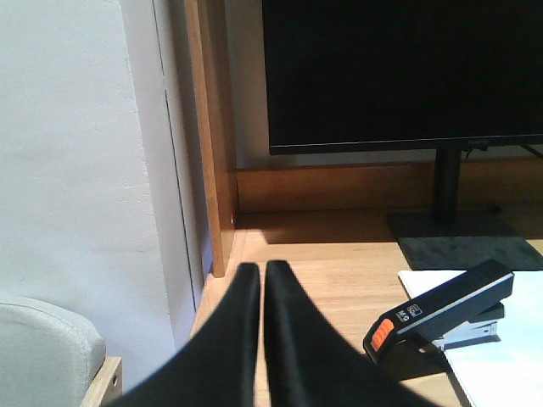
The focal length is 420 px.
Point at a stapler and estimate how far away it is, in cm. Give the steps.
Location: (456, 314)
Opposite edges: (428, 291), (456, 347)
Size in pixels = √((456 - 428)² + (347 - 291)²) = 63 px
Real size ≈ 6.0 cm
Distance from the camera = focal length · real size / size in pixels = 420 · 6.0 / 63 = 40.0 cm
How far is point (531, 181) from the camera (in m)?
0.71
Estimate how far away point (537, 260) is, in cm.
54.2
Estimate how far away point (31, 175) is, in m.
0.52
